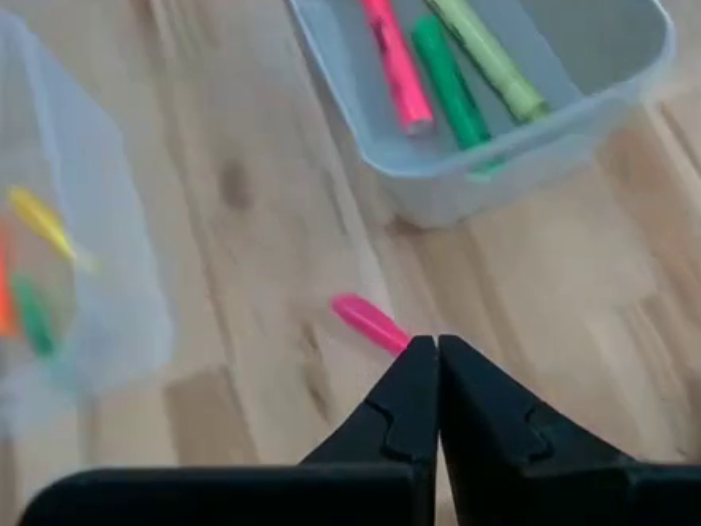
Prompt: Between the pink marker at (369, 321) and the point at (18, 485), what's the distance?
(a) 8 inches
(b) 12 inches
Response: a

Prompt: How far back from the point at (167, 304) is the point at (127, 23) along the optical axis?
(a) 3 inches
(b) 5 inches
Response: a

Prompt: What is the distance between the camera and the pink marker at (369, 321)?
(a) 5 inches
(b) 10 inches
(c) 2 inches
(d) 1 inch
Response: b

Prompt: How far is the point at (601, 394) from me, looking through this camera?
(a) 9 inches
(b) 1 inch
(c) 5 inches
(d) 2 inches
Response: a

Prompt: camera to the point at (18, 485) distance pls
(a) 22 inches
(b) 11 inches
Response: b

